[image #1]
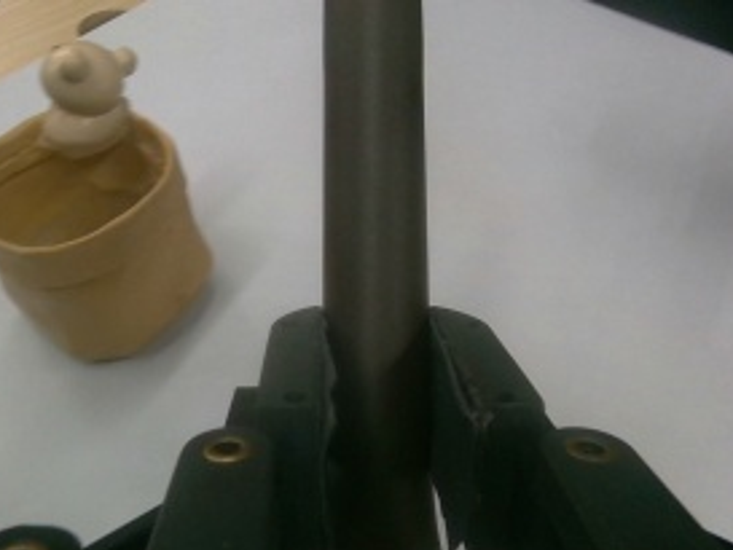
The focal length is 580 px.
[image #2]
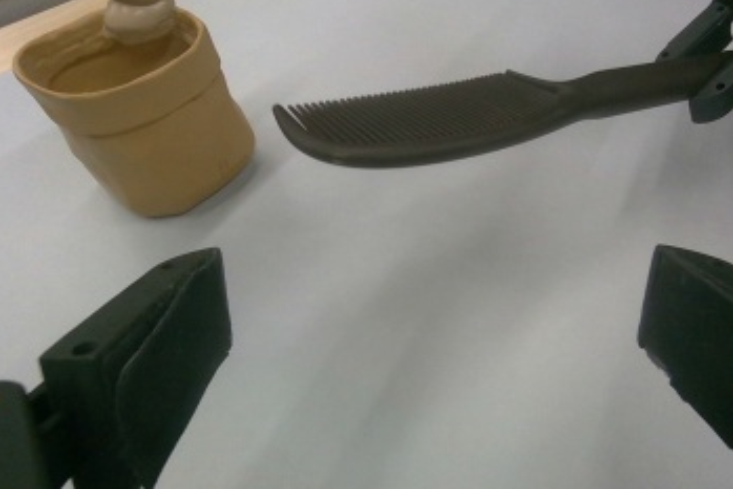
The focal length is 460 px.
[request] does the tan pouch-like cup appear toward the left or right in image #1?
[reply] left
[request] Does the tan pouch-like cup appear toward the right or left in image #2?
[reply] left
